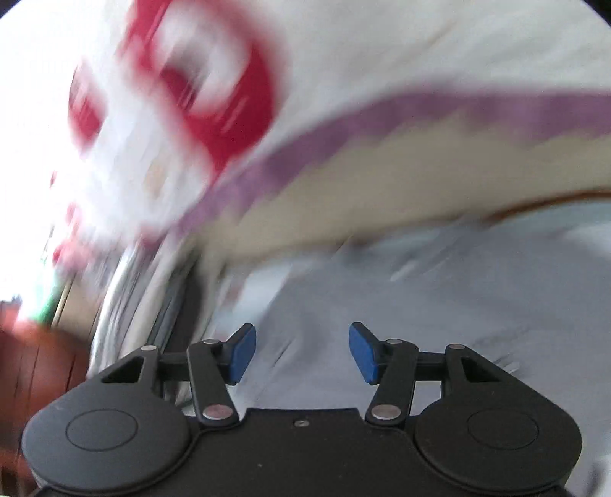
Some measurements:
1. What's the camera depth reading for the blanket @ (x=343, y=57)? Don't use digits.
one hundred ninety millimetres
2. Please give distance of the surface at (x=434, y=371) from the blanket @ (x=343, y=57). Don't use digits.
two hundred thirty-six millimetres
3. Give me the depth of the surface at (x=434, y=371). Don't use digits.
eighty-five millimetres
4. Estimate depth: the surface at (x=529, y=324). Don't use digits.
two hundred thirty millimetres
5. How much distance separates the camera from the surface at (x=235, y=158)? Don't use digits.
two hundred seventy-five millimetres
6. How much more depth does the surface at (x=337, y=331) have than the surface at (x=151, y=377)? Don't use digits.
three hundred thirty-seven millimetres
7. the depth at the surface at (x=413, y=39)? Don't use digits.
one hundred fifty-five millimetres
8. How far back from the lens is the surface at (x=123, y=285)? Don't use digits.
five hundred twenty-nine millimetres
